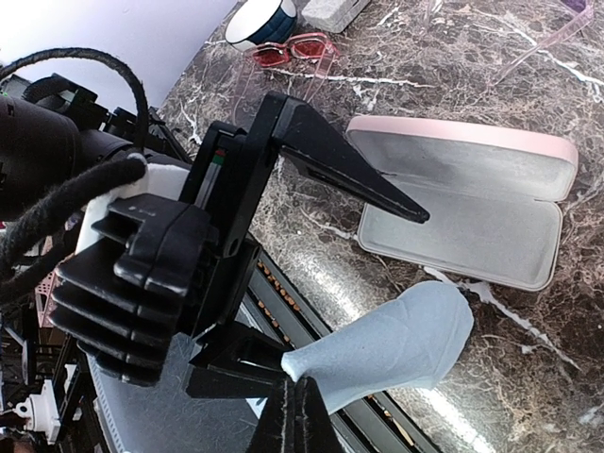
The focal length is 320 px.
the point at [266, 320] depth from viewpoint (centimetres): 32.5
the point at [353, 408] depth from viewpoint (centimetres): 24.6
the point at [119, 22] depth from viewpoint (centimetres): 51.6
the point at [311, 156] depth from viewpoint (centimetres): 12.3
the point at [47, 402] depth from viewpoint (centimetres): 61.3
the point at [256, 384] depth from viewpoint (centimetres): 13.3
